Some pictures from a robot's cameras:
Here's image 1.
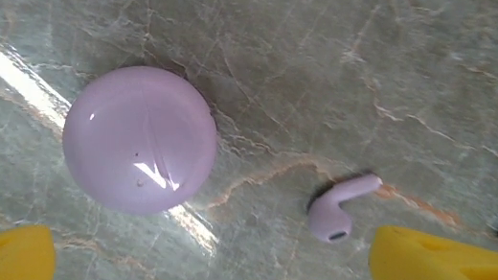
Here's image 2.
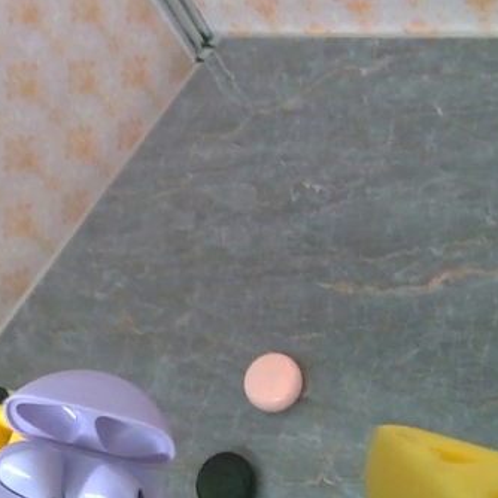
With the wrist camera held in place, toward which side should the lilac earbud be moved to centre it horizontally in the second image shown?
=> Right
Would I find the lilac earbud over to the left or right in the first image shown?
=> Right
